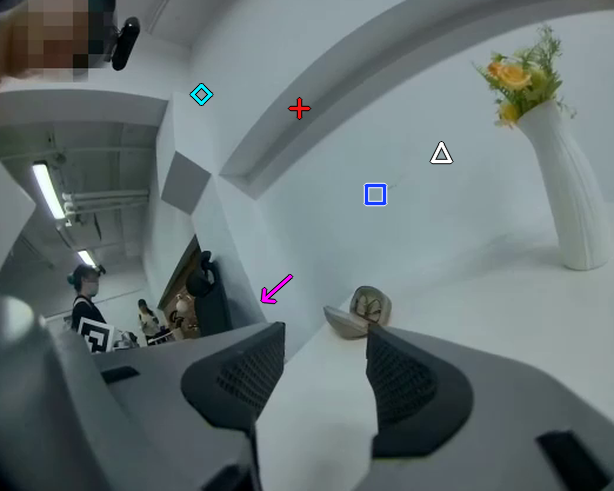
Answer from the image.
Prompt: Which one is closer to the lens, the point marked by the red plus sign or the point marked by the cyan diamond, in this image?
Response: the point marked by the red plus sign

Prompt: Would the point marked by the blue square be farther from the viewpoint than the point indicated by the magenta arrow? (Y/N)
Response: N

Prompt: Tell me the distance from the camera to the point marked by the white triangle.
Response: 15.7 in

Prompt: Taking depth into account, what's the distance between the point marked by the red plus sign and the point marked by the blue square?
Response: 18.1 in

